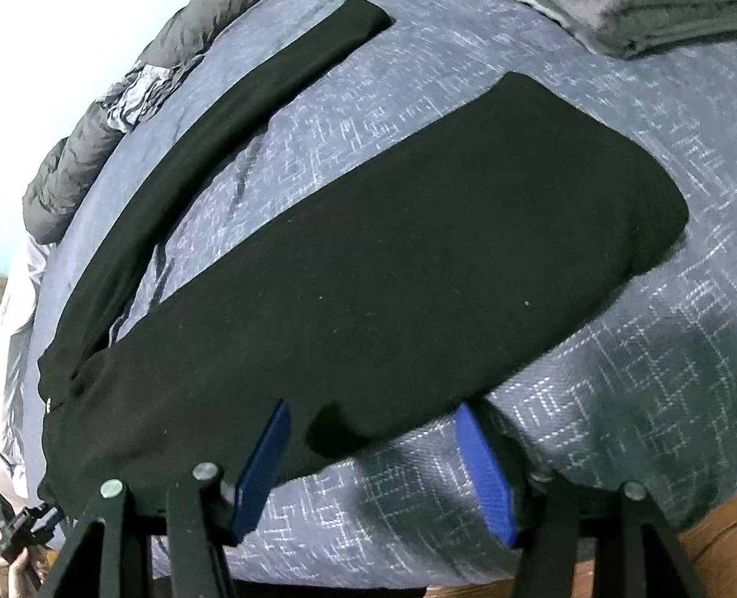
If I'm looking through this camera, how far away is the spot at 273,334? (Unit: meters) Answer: The camera is 0.173 meters from the spot at 273,334.
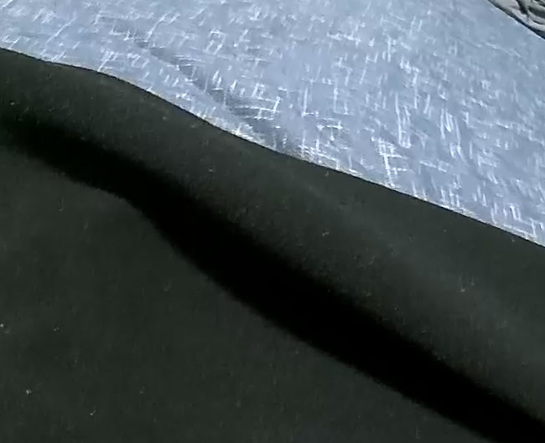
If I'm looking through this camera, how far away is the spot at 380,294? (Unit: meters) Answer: The camera is 0.137 meters from the spot at 380,294.
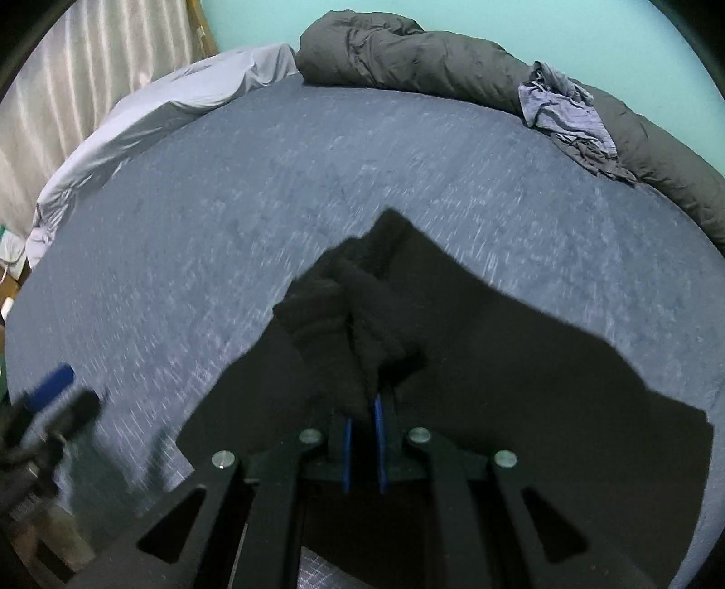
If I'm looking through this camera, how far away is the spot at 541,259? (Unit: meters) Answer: The camera is 0.232 meters from the spot at 541,259.
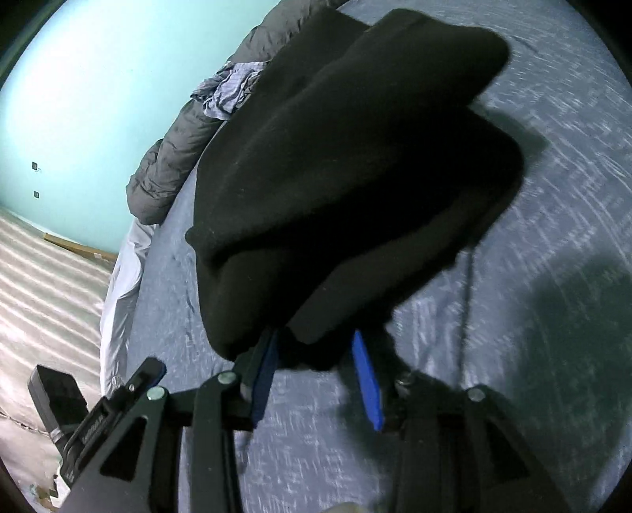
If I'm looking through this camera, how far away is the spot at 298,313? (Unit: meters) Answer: The camera is 0.125 meters from the spot at 298,313.
